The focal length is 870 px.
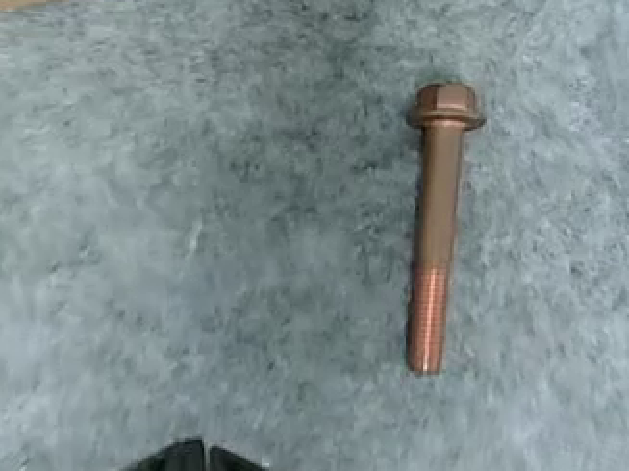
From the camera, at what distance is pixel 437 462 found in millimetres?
232

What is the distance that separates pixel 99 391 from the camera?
21.7 centimetres

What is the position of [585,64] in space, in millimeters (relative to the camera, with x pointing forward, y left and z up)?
(255, -75, 47)

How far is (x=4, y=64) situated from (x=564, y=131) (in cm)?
15.2

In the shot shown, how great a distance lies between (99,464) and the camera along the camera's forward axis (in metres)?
0.215

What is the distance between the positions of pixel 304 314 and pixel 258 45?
0.240 feet

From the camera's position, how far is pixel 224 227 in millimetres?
229

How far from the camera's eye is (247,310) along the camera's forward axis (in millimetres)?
227

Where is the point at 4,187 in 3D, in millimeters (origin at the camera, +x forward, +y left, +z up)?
(220, 79, 12)

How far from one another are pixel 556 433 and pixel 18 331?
14.7cm

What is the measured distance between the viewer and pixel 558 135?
0.250 metres

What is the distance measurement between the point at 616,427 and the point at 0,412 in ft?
0.544

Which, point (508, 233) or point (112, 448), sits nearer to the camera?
point (112, 448)

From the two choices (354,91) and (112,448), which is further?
(354,91)

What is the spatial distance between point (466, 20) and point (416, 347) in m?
0.092

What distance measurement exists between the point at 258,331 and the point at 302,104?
0.204 feet

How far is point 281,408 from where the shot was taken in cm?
22.6

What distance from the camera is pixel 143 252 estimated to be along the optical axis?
22.4cm

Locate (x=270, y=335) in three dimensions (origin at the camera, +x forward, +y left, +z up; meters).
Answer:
(0.228, 0.012, -0.026)

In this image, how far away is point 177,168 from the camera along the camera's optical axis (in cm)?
22.9
